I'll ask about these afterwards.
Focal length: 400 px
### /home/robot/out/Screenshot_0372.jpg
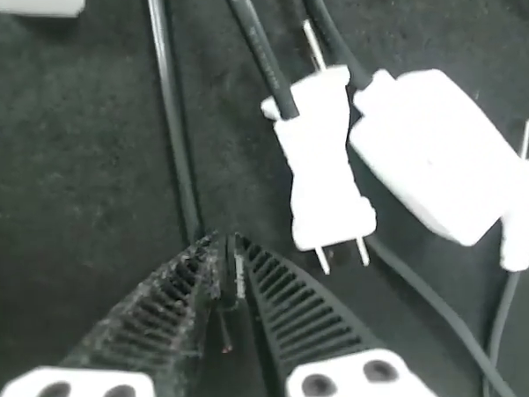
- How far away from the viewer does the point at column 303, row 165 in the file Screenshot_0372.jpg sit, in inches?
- Approximately 4.5 in.
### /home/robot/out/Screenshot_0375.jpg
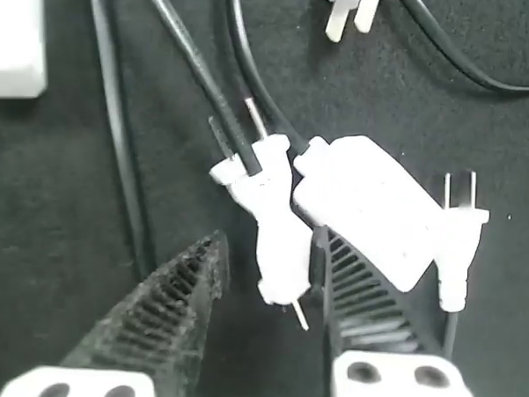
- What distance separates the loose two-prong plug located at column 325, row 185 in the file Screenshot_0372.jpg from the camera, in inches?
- Approximately 4.5 in.
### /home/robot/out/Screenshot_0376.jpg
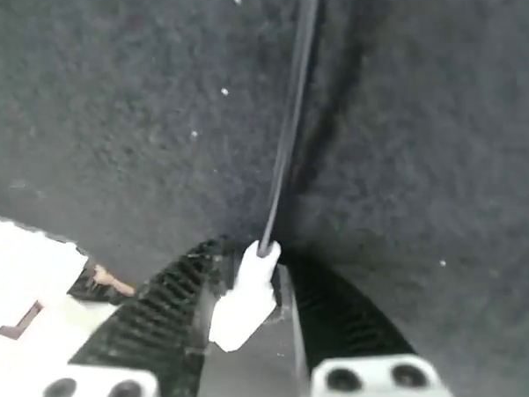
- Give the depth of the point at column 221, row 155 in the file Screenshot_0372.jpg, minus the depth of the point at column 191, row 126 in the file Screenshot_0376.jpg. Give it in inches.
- 0.8 in.
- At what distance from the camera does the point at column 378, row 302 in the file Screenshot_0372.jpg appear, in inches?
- Approximately 5.4 in.
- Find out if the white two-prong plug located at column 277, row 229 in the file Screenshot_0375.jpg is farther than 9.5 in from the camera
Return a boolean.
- False
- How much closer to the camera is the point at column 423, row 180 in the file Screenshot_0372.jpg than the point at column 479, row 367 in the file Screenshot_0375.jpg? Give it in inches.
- 1.8 in.
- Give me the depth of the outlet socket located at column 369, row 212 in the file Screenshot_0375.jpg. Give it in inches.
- Approximately 5.3 in.
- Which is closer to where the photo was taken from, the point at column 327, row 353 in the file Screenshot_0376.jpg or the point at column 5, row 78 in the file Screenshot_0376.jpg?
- The point at column 327, row 353 in the file Screenshot_0376.jpg.
